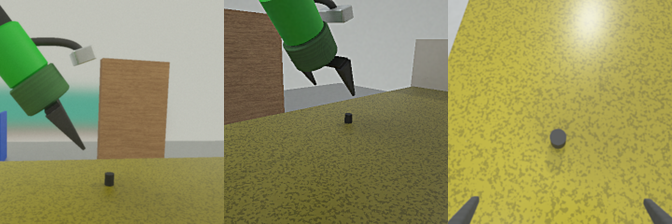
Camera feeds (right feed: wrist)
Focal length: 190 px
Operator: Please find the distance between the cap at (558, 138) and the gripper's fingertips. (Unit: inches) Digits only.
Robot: 3.4
